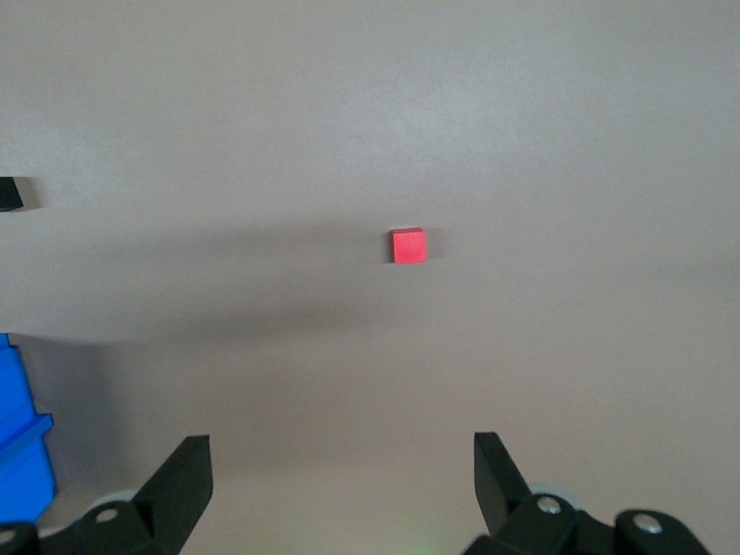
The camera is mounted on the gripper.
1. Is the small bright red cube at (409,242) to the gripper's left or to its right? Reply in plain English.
Right, I think.
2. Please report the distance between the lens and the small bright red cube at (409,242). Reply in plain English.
Looks like 50.6 centimetres.
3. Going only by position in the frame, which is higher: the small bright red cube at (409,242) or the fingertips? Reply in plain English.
The small bright red cube at (409,242) is higher in the frame.
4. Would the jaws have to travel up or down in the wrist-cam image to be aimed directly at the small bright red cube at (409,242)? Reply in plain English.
Up, in the image.
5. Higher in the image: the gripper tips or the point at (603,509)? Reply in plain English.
In the image, the gripper tips appear higher than the point at (603,509).
